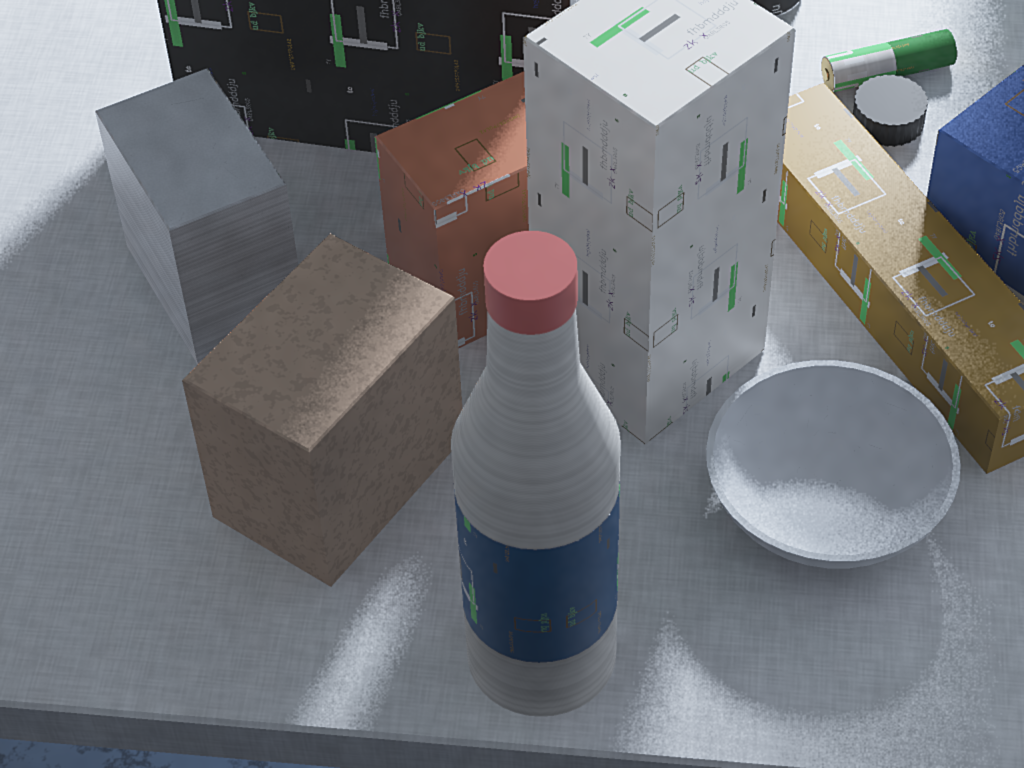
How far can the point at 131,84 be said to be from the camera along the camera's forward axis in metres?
1.098

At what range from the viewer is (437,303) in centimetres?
87.6

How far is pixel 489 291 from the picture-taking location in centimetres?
70.1

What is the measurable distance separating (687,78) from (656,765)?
265 millimetres

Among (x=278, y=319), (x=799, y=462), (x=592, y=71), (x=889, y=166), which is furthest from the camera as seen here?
(x=889, y=166)

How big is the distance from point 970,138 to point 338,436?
312 mm

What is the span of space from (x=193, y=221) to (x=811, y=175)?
0.281 metres

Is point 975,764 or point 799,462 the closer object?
point 975,764

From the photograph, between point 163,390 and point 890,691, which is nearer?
point 890,691

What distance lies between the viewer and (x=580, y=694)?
0.857 m

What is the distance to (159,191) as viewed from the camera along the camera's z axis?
3.035 ft

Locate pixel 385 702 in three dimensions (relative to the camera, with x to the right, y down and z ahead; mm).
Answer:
(-50, 126, 868)

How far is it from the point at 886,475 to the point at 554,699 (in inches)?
7.11

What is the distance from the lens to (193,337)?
0.965 m

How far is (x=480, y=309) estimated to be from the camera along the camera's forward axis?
3.185ft

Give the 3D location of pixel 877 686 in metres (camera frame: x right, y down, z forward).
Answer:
(0.145, 0.120, 0.867)

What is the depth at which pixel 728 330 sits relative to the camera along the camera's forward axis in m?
0.939

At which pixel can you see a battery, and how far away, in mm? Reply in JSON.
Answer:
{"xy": [889, 59], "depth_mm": 1071}
